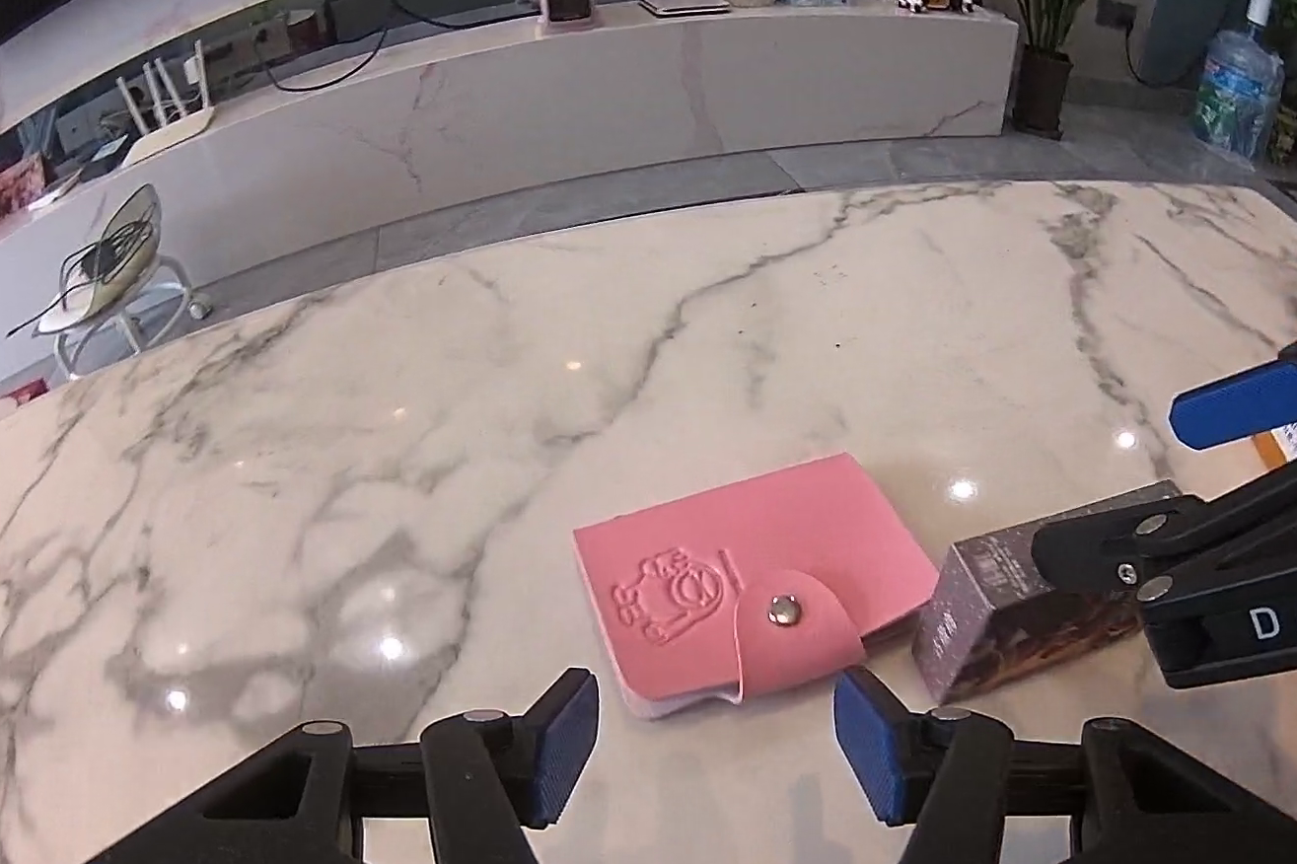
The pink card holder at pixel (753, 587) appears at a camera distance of 21.8 centimetres.
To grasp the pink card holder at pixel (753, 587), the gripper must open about 10.2 centimetres.
